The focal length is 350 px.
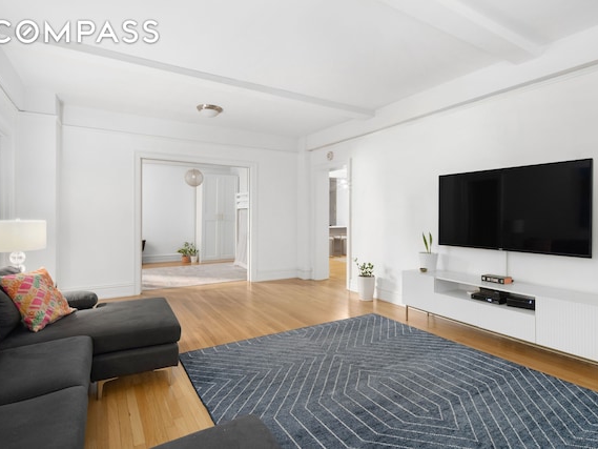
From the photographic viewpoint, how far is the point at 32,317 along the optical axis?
2.40m

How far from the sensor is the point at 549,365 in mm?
2771

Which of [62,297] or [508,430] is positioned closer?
[508,430]

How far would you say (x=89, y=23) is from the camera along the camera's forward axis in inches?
109

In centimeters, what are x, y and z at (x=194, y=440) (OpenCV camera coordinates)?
(-38, 79, 128)

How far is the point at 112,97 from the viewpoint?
4468 mm

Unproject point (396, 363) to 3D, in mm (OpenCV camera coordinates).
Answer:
(800, 1132, 2816)

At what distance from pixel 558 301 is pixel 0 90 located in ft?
17.2

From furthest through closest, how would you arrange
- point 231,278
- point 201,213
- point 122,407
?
point 201,213 → point 231,278 → point 122,407

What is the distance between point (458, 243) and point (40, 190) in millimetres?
4923

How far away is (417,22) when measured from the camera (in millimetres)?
2710

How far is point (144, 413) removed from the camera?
2.17 meters

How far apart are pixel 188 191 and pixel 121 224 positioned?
4.33 metres

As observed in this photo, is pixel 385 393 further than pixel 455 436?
Yes

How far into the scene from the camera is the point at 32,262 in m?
4.20

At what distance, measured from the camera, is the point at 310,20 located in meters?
2.70

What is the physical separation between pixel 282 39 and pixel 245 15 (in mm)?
442

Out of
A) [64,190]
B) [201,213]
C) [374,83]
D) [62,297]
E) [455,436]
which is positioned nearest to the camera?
[455,436]

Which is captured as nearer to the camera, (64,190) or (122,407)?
(122,407)

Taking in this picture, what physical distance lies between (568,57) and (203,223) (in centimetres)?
782

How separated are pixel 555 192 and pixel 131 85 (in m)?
4.49

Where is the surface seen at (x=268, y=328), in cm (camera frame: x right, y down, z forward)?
(-32, 112, 374)

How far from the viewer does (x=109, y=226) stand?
5129 mm
